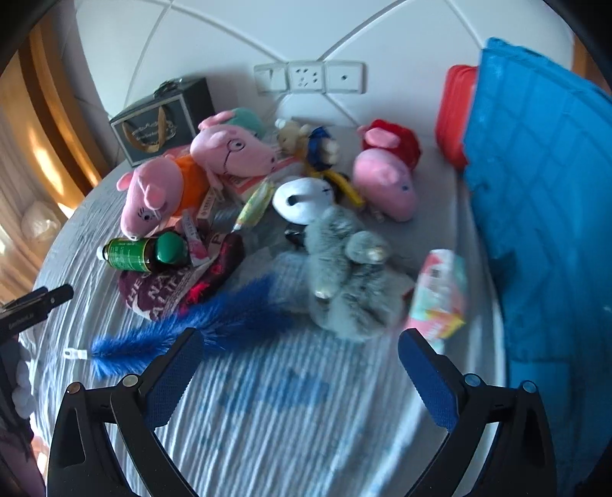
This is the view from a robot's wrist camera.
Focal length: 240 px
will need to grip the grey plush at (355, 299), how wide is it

10.2 cm.

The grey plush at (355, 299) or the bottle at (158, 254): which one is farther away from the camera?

The bottle.

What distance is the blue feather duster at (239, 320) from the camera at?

23.9 cm.

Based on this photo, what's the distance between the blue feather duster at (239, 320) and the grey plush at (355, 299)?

12.2 cm.

